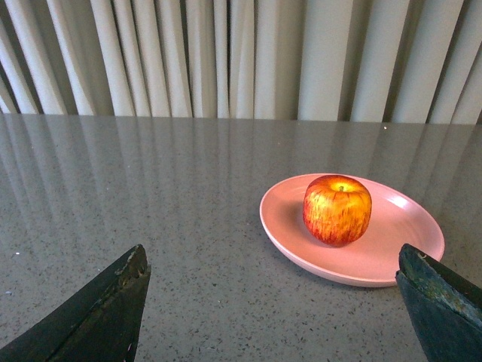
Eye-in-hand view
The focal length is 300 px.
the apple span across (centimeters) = 7
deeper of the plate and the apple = plate
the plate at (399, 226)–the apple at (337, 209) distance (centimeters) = 12
